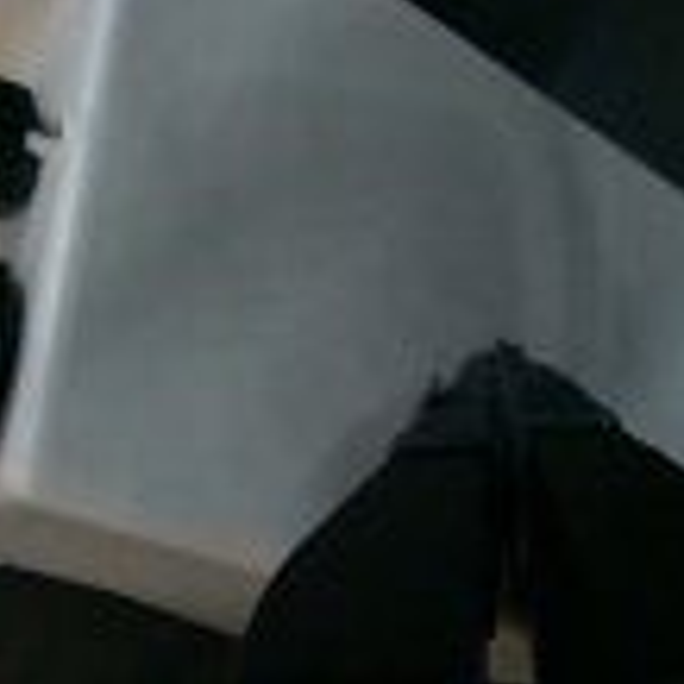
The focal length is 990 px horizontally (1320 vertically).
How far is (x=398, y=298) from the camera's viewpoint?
131 millimetres

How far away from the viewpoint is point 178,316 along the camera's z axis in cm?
11.2

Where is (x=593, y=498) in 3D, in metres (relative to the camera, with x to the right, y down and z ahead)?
(0.025, 0.012, 0.098)

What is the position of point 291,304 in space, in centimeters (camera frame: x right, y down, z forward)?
(-0.6, -0.4, 12.1)

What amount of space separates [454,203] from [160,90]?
0.045m

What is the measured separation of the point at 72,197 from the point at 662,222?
106 mm

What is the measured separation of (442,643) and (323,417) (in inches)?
1.73

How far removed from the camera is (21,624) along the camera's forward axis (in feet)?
0.855

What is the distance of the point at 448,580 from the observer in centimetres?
8.8

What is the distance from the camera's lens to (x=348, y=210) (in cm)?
12.8

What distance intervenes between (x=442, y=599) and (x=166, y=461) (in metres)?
0.036

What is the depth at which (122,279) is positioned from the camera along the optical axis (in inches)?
4.25

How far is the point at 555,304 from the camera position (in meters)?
0.150

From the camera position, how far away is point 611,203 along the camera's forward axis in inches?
6.37

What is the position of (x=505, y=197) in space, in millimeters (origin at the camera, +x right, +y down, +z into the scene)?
(25, -16, 146)

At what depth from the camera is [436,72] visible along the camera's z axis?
140 millimetres

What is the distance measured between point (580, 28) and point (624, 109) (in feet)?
0.069
